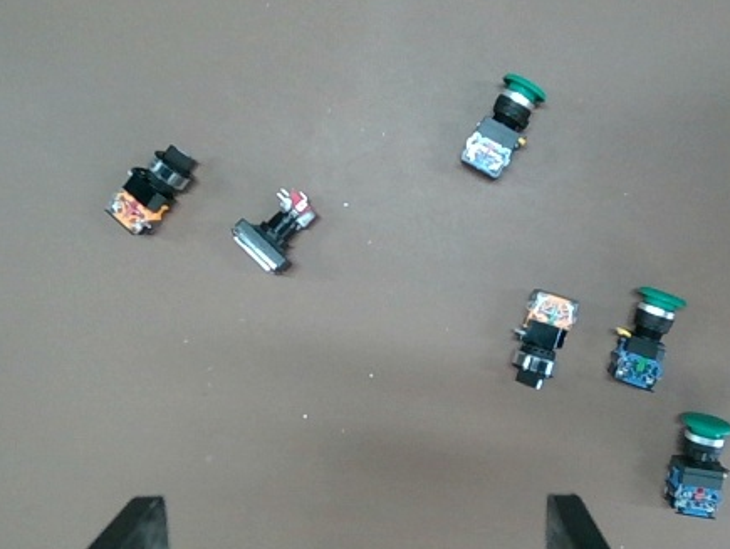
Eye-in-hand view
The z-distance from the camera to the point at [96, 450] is 23 inches.
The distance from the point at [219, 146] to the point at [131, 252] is 5 inches.
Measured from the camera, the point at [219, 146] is 22 inches away.
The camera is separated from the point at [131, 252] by 22 inches.
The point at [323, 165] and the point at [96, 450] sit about 13 inches from each other.
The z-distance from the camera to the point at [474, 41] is 21 inches.
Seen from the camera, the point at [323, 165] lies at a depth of 21 inches.
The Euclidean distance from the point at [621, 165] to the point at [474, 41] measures 6 inches.
